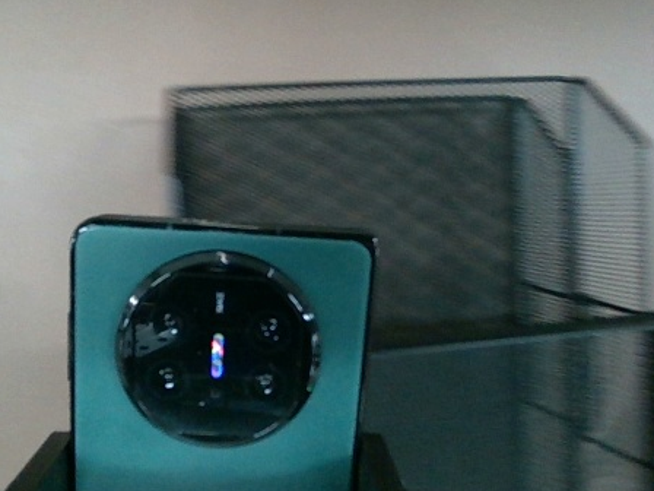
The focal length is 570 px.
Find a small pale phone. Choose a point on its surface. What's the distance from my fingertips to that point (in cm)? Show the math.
Where the fingertips would meet: pixel (220, 456), depth ~ 16.4 cm
Small pale phone: pixel (216, 336), depth ~ 12.5 cm
Forward = object depth - fingertip depth = 12.5 - 16.4 = -3.9 cm
Right of the fingertips ~ 0.2 cm
Down from the fingertips ~ -4.1 cm
Total distance = sqrt(forward**2 + right**2 + down**2) = sqrt((-3.9)**2 + 0.2**2 + (-4.1)**2) = 5.7 cm
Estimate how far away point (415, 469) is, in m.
0.41
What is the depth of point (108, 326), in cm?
12.8
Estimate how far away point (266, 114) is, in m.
0.38
